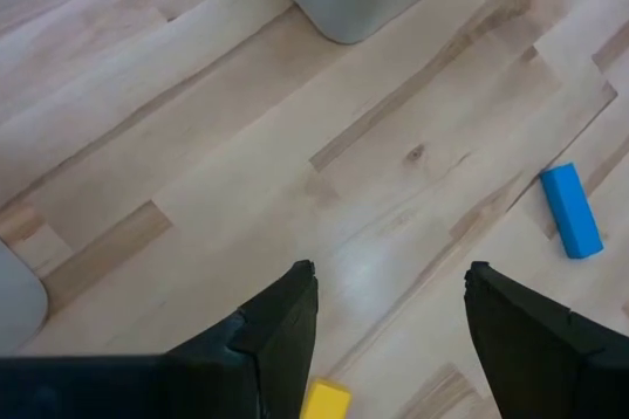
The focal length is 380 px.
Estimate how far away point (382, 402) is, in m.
0.262
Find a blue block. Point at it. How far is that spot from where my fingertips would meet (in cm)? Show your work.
Where the fingertips would meet: at (393, 278), depth ≈ 11.0 cm
Blue block: at (561, 184), depth ≈ 30.2 cm
Ahead = object depth - fingertip depth = 30.2 - 11.0 = 19.2 cm
Right of the fingertips ≈ 15.3 cm
Down from the fingertips ≈ -4.1 cm
Distance = √(ahead² + right² + down²) = √(19.2² + 15.3² + (-4.1)²) = 24.9 cm
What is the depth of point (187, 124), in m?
0.252
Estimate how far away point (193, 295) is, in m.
0.241
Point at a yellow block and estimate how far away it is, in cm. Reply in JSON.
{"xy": [329, 396], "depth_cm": 23.9}
